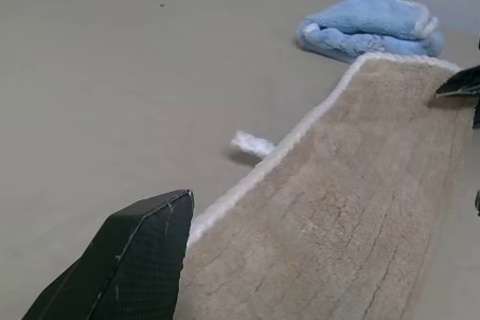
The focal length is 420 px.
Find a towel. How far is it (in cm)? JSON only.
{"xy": [372, 21], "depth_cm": 46.4}
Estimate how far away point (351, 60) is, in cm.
47.7
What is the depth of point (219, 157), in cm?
27.4
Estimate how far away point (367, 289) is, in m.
0.192
